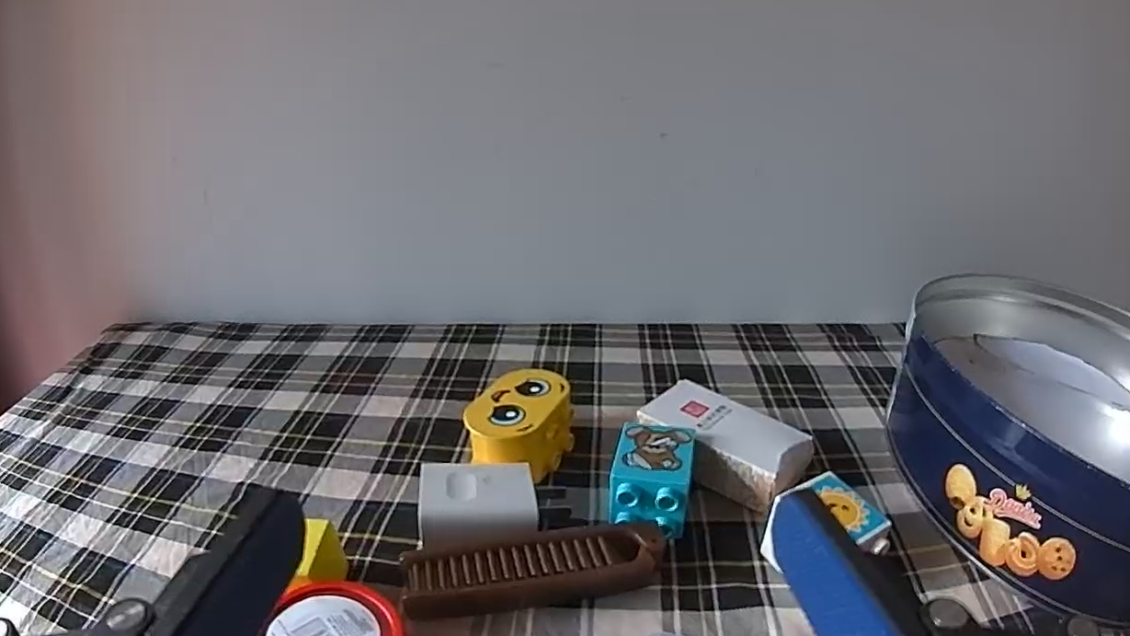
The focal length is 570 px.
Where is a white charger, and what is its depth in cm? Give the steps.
Position in the image: (478, 503)
Edge pixels: (418, 506), (537, 506)
Apparent span = 537 − 418 = 119 px
Real span ≈ 4.7 cm
Distance = focal length × real span / apparent span = 570 × 4.7 / 119 = 22.5 cm
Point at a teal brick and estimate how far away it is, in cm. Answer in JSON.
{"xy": [650, 481], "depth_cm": 21.5}
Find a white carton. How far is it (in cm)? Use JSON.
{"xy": [728, 439], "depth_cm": 24.3}
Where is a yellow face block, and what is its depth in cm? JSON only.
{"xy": [517, 419], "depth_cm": 25.8}
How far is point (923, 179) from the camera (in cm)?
34.9
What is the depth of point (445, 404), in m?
0.33
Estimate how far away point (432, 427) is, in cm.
30.9
